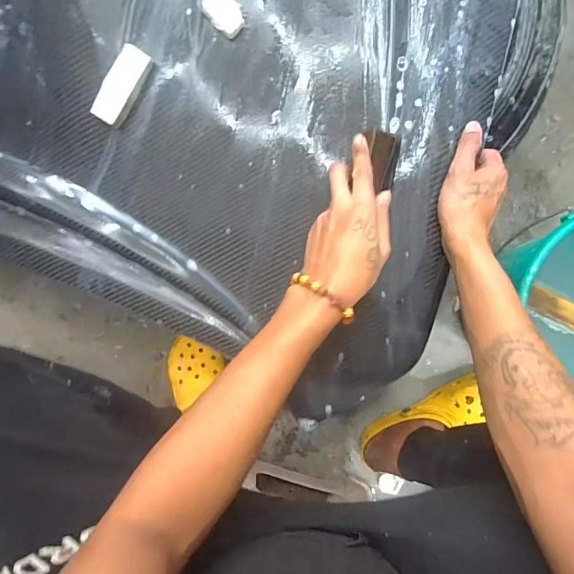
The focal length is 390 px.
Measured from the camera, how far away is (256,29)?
1.421ft

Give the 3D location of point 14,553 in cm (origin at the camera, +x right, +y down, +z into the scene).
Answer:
(-23.1, 22.5, 33.4)

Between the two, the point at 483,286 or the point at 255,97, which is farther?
the point at 255,97

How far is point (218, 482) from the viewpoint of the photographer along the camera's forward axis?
31.0cm

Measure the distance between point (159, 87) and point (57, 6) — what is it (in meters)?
0.141

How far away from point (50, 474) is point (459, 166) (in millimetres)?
498

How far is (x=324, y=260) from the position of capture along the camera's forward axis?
373mm

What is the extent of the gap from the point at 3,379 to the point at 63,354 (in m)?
0.468

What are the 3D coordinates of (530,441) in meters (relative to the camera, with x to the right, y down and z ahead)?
(0.189, 0.120, 0.315)

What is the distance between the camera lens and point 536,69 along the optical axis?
1.605ft

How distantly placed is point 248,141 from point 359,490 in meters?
0.619

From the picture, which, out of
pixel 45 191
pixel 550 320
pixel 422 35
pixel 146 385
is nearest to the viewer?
pixel 422 35

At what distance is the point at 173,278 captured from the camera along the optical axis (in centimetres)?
48.3

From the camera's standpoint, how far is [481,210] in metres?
0.408

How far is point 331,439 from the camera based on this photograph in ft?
2.411

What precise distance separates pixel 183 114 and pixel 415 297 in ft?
1.129

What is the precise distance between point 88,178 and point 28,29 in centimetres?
17.9

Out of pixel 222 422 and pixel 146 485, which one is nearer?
pixel 146 485

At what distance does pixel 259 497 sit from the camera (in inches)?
16.99

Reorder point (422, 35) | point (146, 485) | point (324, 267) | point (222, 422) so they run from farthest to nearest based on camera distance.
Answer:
point (422, 35), point (324, 267), point (222, 422), point (146, 485)

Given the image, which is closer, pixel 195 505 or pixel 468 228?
pixel 195 505

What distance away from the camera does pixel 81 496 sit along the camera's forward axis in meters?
0.387

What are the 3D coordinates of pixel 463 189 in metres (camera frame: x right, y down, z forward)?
(0.180, -0.100, 0.406)
